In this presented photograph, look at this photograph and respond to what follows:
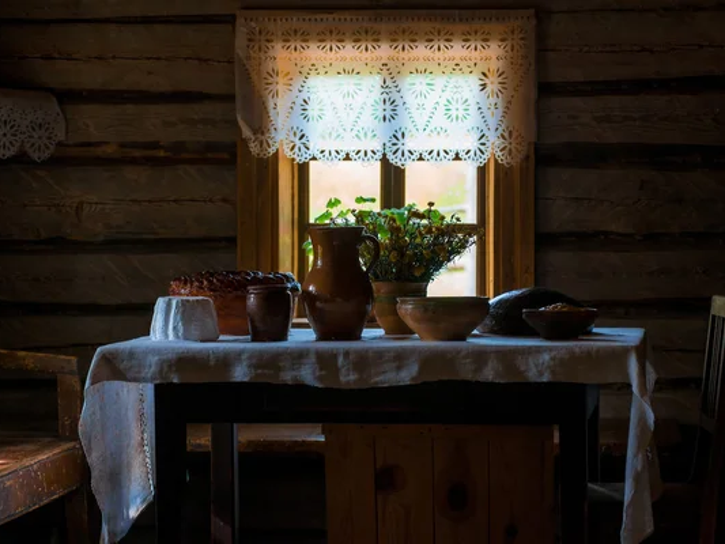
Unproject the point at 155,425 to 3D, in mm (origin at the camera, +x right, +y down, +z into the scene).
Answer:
(-561, 415, 2665)

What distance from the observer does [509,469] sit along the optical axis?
3155 mm

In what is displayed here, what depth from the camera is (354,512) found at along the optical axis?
10.5 feet

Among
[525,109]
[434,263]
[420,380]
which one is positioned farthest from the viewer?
[525,109]

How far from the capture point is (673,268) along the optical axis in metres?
4.49

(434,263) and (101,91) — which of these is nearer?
(434,263)

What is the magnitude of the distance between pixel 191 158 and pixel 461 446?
2.10 metres

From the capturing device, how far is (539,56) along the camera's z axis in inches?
176

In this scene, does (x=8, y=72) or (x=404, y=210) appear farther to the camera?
(x=8, y=72)

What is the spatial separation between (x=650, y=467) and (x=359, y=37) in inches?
96.2

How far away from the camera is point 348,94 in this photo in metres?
4.47

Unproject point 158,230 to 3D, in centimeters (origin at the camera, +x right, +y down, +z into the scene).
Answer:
(-95, -19, 459)

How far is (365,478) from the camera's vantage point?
3199 mm

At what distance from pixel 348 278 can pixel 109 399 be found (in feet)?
2.51

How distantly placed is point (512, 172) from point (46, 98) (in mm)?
2148

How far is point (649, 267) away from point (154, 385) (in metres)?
2.63

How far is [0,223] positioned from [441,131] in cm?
210

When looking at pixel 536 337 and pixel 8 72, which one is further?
pixel 8 72

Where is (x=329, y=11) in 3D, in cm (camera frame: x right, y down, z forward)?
(-15, -118, 446)

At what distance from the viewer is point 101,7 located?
4.56m

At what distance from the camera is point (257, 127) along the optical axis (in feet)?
14.7

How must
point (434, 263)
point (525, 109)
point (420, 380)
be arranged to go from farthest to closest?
1. point (525, 109)
2. point (434, 263)
3. point (420, 380)

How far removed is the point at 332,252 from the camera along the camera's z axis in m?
2.88
